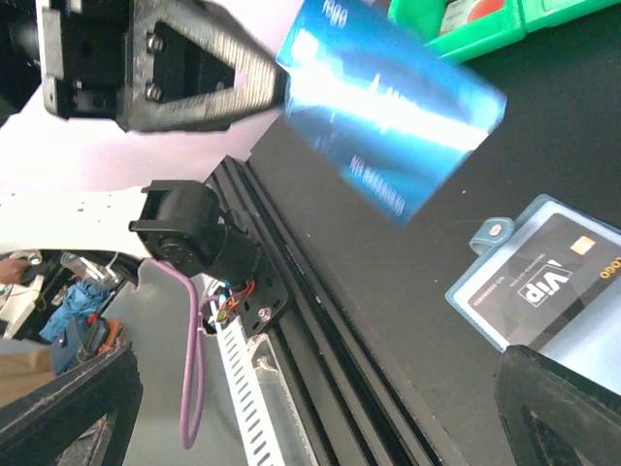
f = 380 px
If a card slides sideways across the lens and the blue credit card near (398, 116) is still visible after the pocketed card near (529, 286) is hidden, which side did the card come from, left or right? Right
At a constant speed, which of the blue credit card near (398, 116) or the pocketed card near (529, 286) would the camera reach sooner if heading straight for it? The blue credit card
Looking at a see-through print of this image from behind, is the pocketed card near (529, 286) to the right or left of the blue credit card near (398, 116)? Left
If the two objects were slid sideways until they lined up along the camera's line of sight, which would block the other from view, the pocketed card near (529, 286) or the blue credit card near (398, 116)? The blue credit card
